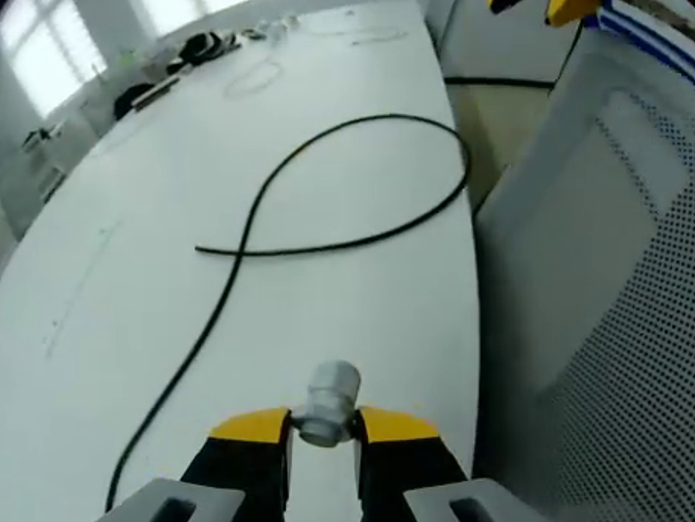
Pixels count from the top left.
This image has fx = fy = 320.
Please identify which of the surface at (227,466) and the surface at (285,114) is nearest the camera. surface at (227,466)
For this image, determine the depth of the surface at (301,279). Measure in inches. 12.5
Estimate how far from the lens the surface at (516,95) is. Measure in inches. 71.9
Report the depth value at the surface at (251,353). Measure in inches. 10.9
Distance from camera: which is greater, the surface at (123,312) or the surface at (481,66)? surface at (481,66)
